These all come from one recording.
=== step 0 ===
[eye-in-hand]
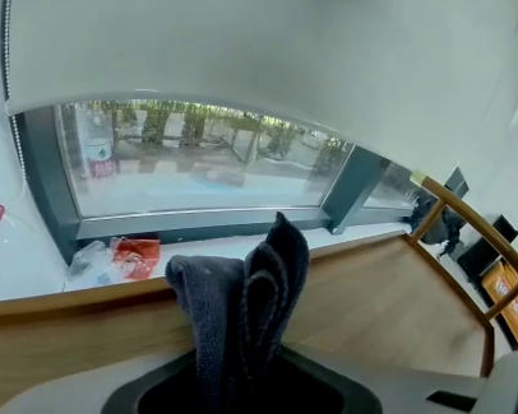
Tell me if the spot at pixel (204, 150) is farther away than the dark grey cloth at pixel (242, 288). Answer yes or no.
Yes.
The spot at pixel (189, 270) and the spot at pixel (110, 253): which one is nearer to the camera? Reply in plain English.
Going with the spot at pixel (189, 270).
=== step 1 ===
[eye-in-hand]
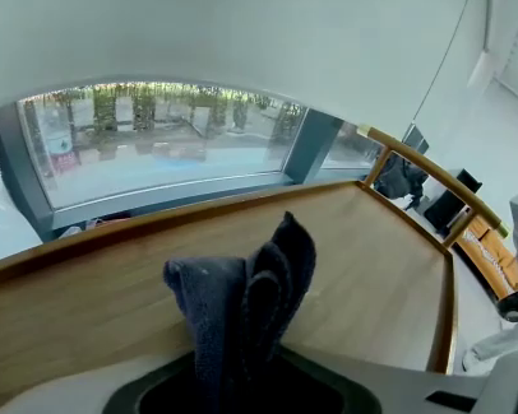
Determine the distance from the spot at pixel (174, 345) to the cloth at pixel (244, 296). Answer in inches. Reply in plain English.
They're about 2.8 in apart.
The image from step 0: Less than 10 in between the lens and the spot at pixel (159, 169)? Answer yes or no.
No.
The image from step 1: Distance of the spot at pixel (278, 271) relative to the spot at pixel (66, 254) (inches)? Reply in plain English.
Looks like 6.3 in.
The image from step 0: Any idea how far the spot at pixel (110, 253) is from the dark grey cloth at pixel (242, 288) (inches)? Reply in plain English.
17.8 in
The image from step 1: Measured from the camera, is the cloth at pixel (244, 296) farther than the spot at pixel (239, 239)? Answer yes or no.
No.
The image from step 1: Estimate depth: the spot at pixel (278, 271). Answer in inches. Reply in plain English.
It's about 3.1 in away.
